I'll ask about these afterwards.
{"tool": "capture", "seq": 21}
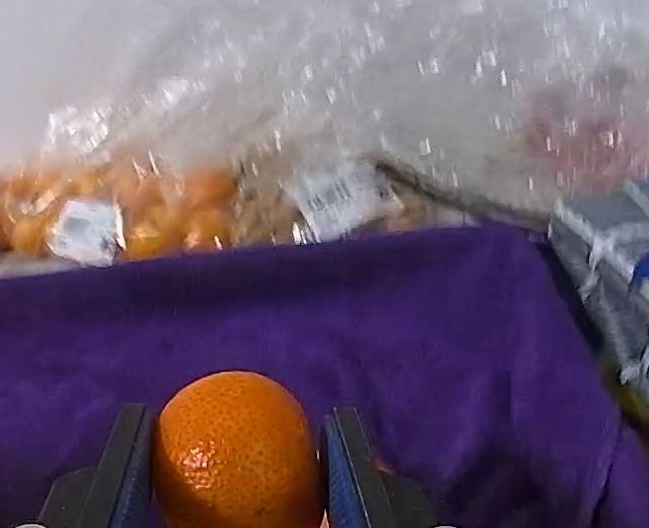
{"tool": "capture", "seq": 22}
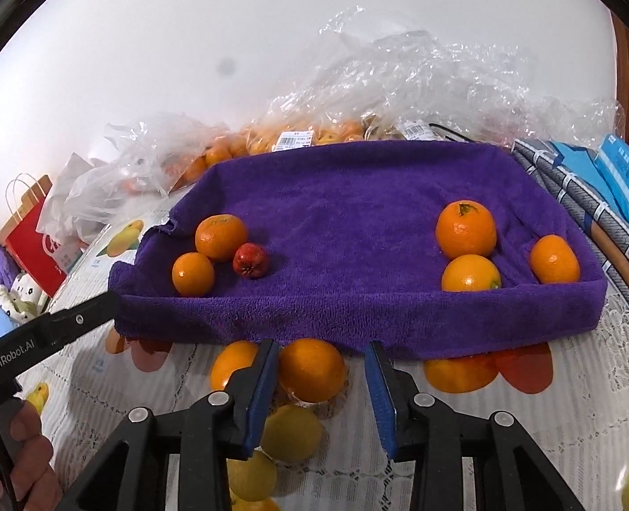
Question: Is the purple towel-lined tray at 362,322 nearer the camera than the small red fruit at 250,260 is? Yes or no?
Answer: yes

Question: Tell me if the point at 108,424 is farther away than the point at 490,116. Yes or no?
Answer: no

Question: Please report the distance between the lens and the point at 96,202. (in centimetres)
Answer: 24.0

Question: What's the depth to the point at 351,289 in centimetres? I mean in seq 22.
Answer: 16.7

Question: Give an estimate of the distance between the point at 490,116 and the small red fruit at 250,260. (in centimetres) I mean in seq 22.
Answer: 37.0

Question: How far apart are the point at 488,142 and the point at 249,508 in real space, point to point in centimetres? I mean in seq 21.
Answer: 28.3

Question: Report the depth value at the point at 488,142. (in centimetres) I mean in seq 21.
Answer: 33.8

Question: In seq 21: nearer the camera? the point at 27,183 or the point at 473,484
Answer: point at 473,484

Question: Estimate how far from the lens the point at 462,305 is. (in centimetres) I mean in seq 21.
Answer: 27.1

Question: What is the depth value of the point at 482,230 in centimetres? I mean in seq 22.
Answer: 14.5

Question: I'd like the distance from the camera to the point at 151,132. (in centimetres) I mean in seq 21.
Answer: 38.6

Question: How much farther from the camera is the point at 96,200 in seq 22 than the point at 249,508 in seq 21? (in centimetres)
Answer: 14.0

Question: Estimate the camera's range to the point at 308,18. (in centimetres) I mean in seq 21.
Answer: 36.6

